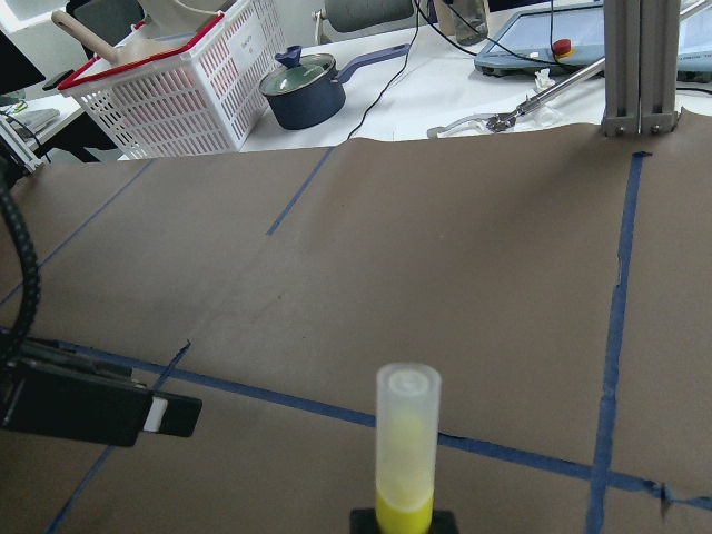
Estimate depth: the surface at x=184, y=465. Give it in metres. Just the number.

0.430

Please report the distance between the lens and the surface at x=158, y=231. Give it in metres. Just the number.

0.744

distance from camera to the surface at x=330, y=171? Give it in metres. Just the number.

0.701

